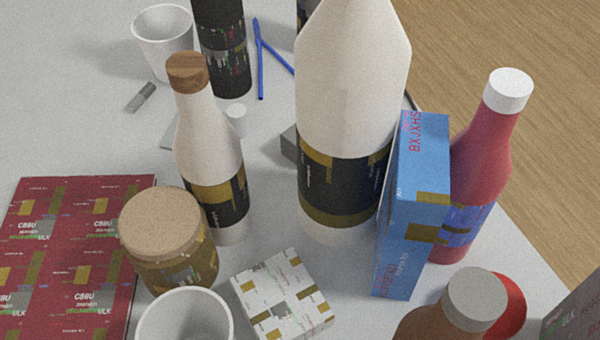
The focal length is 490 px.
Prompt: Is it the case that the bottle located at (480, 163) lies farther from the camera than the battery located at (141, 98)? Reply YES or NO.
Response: NO

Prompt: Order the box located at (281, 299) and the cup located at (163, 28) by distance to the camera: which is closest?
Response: box

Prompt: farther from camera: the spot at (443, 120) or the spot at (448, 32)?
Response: spot at (448, 32)

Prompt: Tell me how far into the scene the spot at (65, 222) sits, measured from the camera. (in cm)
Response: 53.9

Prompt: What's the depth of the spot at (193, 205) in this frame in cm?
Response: 43.7

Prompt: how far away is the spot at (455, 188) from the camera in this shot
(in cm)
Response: 41.4

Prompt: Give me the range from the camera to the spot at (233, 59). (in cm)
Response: 61.1

